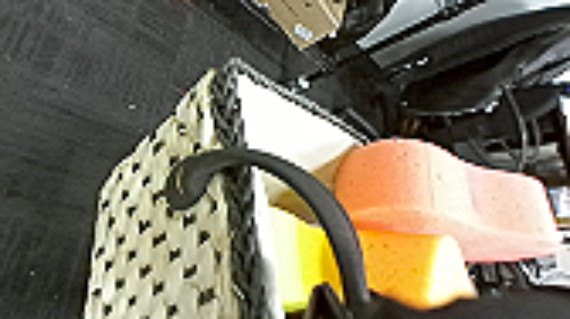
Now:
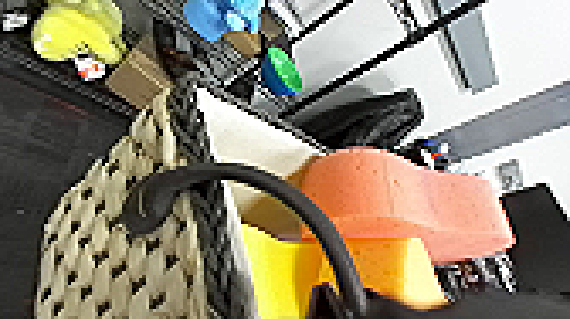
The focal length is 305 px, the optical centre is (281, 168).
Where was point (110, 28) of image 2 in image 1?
out of view
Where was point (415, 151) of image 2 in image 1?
[552, 97]
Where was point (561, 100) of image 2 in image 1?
out of view
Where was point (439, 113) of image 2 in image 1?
out of view
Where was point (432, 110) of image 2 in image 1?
out of view
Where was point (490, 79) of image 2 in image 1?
out of view
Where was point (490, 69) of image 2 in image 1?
out of view
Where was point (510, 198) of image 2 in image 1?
out of view
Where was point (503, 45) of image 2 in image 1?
out of view
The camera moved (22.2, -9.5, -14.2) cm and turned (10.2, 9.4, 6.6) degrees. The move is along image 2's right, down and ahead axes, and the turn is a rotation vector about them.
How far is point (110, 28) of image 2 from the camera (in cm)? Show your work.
Same point in image 1: out of view, so can't triangulate
Estimated depth ≈ 87.3 cm
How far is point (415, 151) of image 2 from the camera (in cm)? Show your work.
Same point in image 1: (552, 97)
Lens distortion: small
Corrected for the turn = (552, 97) rotated by (-10.2, -9.4, -6.6) degrees = (462, 134)
Shift in x = 462 - 415 = 47 px
Pixels from centre = 462 - 281 = 181 px
Depth = (focal length * move right - pixels from centre * move ahead) / shift = (305 * 22.2 - 181 * (-14.2)) / 47 = (6771 - (-2570.2)) / 47 = 9341.2 / 47 = 198.7 cm
